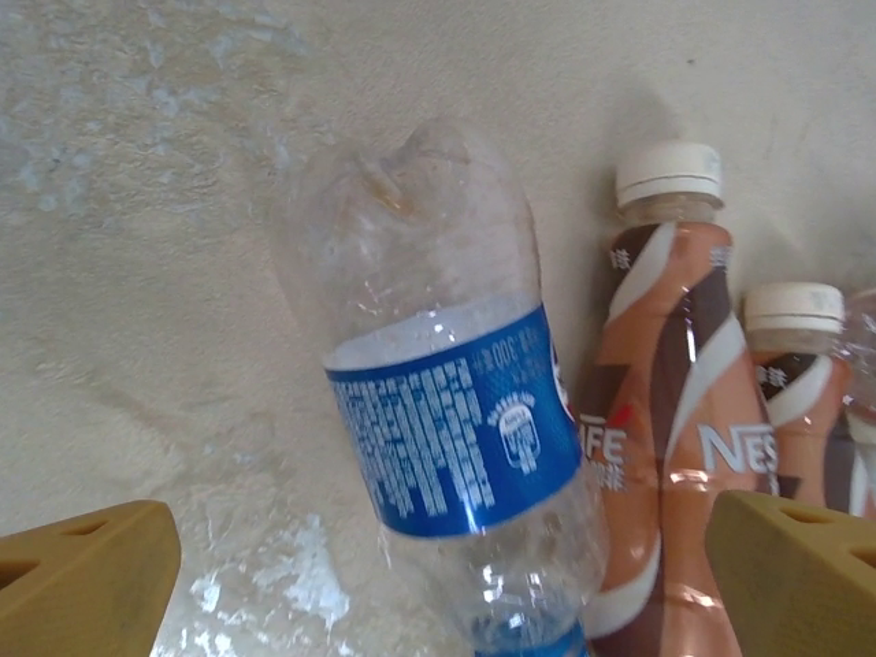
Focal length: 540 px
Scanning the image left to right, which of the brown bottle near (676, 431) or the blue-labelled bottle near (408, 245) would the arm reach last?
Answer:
The brown bottle
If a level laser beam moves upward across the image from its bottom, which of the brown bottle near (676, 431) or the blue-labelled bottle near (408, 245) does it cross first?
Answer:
The brown bottle
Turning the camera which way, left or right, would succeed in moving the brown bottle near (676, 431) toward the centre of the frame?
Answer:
Right
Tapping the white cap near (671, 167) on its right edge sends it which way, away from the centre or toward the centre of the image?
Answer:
Toward the centre
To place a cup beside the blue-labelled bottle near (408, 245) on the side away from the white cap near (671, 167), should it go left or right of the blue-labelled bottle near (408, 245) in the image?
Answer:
Left
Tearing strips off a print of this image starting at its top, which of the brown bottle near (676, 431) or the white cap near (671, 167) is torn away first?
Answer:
The white cap
